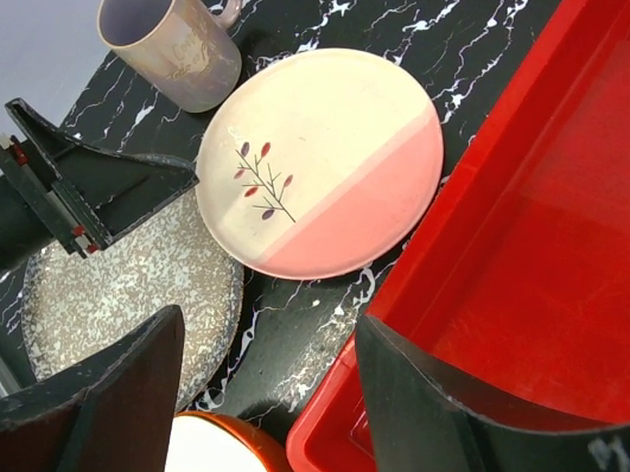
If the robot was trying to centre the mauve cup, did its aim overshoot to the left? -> no
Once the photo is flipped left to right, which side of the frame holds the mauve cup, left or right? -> right
